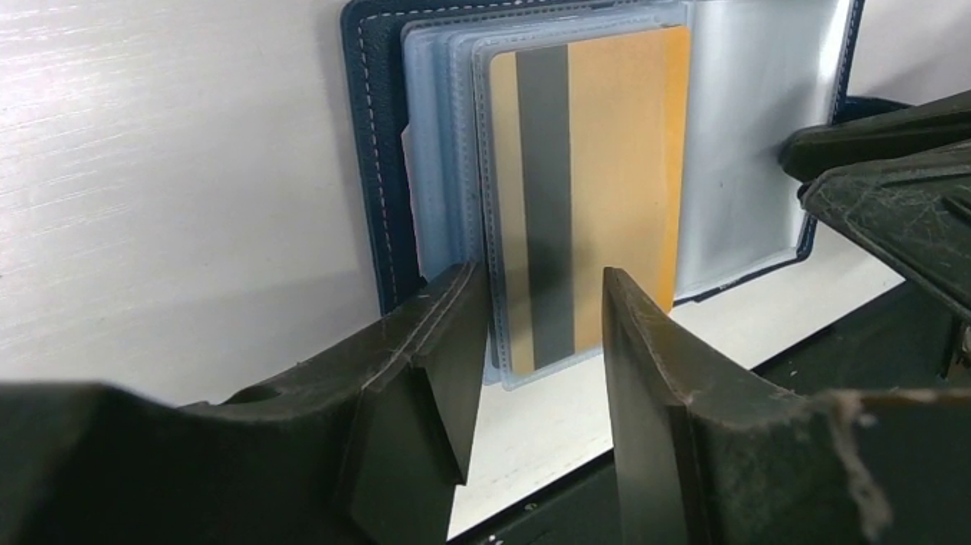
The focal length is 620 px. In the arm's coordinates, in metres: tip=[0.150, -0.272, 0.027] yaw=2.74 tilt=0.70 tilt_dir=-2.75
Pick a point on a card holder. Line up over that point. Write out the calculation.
Card holder: at (769, 25)
Where the gripper would land: (531, 268)
Error right in the image ≈ 0.083 m
Error up in the image ≈ 0.052 m
Image right, in the arm's axes = (cos(yaw), sin(yaw)) = (cos(2.74), sin(2.74)) = (-0.920, 0.391)
Image up, in the arm's axes = (-sin(yaw), cos(yaw)) = (-0.391, -0.920)
Move = error right × image right + error up × image up = 0.083 × (-0.920, 0.391) + 0.052 × (-0.391, -0.920) = (-0.097, -0.015) m
Target = tip + move = (0.150, -0.272) + (-0.097, -0.015) = (0.053, -0.287) m
Length of the move = √((-0.097)² + (-0.015)²) = 0.098 m
Already lined up (within 0.02 m)? 0.098 ≥ 0.02, so no
